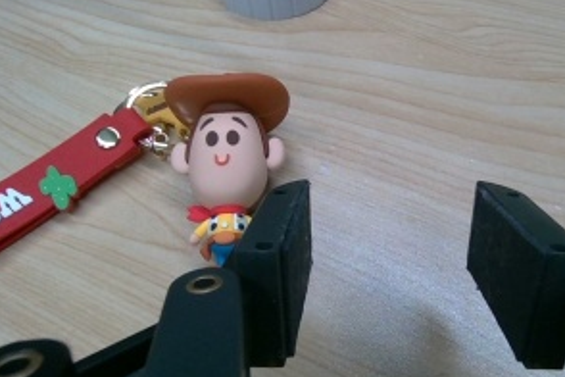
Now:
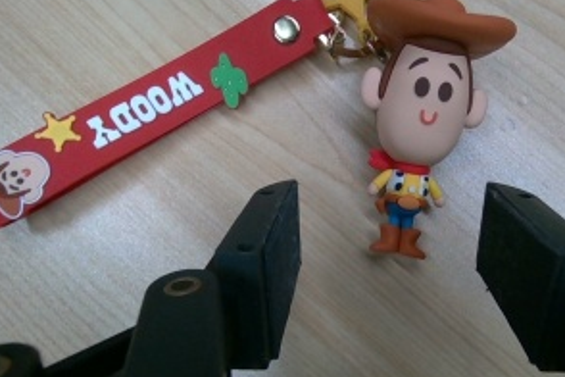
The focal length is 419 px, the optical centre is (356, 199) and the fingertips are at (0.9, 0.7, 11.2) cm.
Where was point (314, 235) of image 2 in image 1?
[148, 304]
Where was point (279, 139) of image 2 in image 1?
[113, 229]
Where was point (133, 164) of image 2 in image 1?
out of view
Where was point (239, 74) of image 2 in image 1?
[67, 180]
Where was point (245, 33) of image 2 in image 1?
[69, 148]
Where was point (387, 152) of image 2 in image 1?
[203, 205]
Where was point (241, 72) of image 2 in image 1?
[69, 178]
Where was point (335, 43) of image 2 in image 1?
[157, 142]
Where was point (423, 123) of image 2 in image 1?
[219, 164]
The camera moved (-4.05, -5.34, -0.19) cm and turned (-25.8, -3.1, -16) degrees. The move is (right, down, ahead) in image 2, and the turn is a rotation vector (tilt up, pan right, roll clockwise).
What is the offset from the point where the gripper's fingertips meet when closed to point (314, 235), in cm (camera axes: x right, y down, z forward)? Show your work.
In image 1: (148, 304)
Lens distortion: small
Without the rotation = (148, 304) rotated by (25.8, 3.1, 16) degrees = (178, 56)
Parallax in y = 56 - 235 = -179 px
Pixels from centre = 56 - 199 = -143 px
Depth = (focal length * move down - pixels from centre * move ahead) / parallax = (419 * (-5.34) - (-143) * (-0.19)) / (-179) = (-2237.46 - 27.17) / (-179) = -2264.63 / (-179) = 12.7 cm
Right of the camera = (x - centre x) * depth / focal length = (314 - 356) * 12.7 / 419 = -1.3 cm
Down from the camera = (y - centre y) * depth / focal length = (235 - 199) * 12.7 / 419 = 1.1 cm
Offset = (right, down, depth) - fingertips = (-1.3, 1.1, 12.7) - (0.9, 0.7, 11.2) = (-2.2, 0.4, 1.5) cm
Is that point where the fingertips would close? maybe
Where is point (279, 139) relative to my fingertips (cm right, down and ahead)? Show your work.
In image 1: (113, 229)
Lens distortion: small
Without the rotation = (113, 229) rotated by (25.8, 3.1, 16) degrees = (147, -37)
Parallax in y = -37 - 139 = -176 px
Pixels from centre = -37 - 199 = -236 px
Depth = (focal length * move down - pixels from centre * move ahead) / parallax = (419 * (-5.34) - (-236) * (-0.19)) / (-176) = (-2237.46 - 44.84) / (-176) = -2282.3 / (-176) = 13.0 cm
Right of the camera = (x - centre x) * depth / focal length = (279 - 356) * 13.0 / 419 = -2.4 cm
Down from the camera = (y - centre y) * depth / focal length = (139 - 199) * 13.0 / 419 = -1.9 cm
Offset = (right, down, depth) - fingertips = (-2.4, -1.9, 13.0) - (0.9, 0.7, 11.2) = (-3.3, -2.6, 1.8) cm
Is that point where the fingertips would close? no
